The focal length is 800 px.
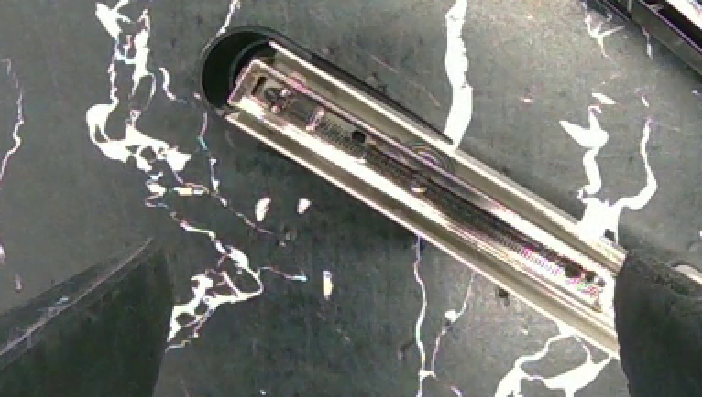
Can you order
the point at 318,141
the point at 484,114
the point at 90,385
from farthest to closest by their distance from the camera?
the point at 484,114, the point at 318,141, the point at 90,385

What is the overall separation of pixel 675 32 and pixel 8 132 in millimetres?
184

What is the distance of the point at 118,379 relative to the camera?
0.125m

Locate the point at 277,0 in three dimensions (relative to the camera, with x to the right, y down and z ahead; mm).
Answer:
(-20, -54, 217)

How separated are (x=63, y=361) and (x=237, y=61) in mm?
115

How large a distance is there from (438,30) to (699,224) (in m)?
0.092

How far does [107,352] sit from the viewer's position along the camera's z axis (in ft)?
0.394

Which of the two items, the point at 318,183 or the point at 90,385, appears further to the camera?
the point at 318,183

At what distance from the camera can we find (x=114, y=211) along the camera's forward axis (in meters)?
0.234

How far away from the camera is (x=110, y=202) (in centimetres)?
23.4

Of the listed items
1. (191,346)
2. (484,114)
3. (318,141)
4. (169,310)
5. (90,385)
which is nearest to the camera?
(90,385)

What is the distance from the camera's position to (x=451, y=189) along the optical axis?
0.661 feet

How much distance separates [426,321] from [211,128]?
83mm

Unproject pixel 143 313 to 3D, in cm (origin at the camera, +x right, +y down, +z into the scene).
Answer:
(-3.5, 1.9, 13.7)

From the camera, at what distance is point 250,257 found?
0.233 meters

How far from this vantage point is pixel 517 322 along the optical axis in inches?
9.05

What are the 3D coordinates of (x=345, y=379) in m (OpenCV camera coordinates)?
(-0.001, 0.054, 0.238)

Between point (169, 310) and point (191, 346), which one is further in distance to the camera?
point (191, 346)

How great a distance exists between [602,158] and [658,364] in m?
0.106

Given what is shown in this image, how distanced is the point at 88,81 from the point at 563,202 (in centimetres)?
13.8

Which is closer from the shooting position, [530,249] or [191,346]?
[530,249]

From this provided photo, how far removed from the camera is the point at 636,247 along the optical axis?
0.728 ft

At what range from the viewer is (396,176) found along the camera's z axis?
20.1 cm
